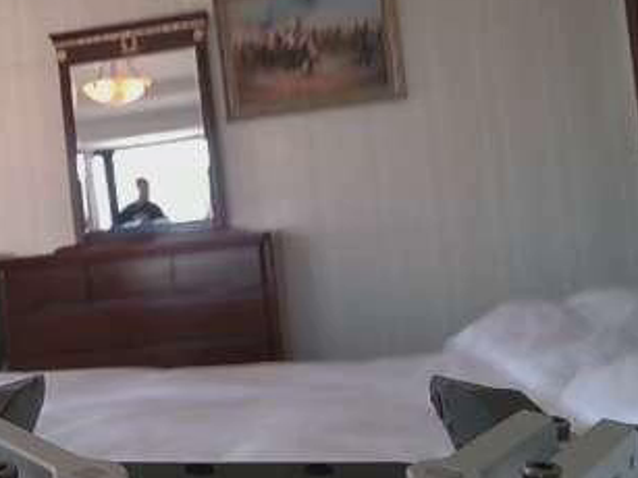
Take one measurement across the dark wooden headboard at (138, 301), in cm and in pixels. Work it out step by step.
True span ≈ 112.0 cm
Edges: (2, 310), (275, 293)
Span in pixels = √((275 − 2)² + (310 − 293)²) = 274 px
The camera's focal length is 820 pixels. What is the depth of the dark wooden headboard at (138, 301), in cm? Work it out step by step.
Depth = focal length × true span / span in pixels = 820 × 112.0 / 274 = 335.2 cm
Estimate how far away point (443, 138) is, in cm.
350.2
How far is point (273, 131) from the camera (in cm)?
362.8
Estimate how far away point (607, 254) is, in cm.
337.8
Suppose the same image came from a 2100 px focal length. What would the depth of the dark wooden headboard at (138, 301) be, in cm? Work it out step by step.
Depth = focal length × true span / span in pixels = 2100 × 112.0 / 274 = 858.4 cm
